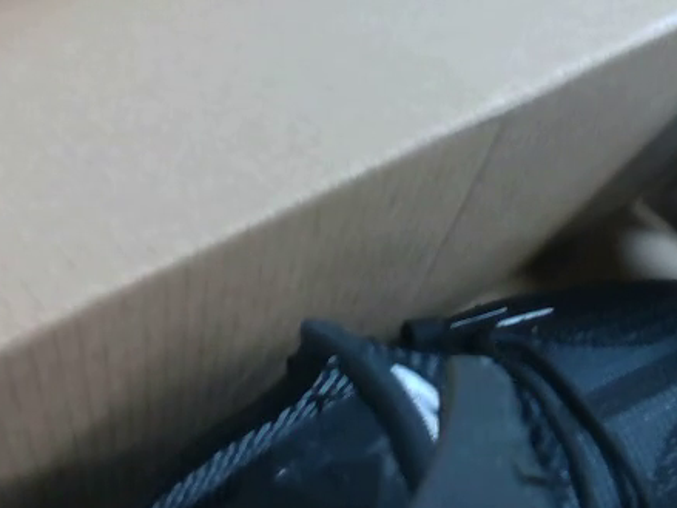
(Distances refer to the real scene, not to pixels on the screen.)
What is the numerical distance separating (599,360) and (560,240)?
0.278 feet

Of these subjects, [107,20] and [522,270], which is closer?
[107,20]

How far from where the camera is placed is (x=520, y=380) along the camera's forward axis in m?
0.231

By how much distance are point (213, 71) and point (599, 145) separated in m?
0.108

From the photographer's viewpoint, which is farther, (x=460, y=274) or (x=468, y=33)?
(x=460, y=274)

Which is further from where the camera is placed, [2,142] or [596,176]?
[596,176]

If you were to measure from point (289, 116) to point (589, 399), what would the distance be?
0.337ft

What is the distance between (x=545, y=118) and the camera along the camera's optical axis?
0.710ft

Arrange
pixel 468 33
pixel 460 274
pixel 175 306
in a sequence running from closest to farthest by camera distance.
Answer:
pixel 175 306, pixel 468 33, pixel 460 274

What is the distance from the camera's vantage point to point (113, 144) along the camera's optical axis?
203 mm

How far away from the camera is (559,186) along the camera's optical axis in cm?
26.8

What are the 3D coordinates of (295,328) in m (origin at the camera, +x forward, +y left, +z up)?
(0.224, 0.010, -0.018)

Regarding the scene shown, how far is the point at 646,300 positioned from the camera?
0.927 ft

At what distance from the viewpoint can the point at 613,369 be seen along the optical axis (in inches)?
9.68

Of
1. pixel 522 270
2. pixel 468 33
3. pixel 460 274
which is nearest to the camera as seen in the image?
pixel 468 33

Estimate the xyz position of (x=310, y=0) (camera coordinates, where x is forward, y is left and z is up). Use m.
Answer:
(0.266, 0.008, 0.072)

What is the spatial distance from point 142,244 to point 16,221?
2.9 cm

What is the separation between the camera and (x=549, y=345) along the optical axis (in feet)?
0.819

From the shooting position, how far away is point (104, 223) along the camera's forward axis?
0.176m

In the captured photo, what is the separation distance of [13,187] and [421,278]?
111 mm

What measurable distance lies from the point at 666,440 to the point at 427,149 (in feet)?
0.340

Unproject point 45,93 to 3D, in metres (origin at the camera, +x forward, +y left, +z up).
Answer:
(0.234, 0.073, 0.040)

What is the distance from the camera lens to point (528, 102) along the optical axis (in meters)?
0.204
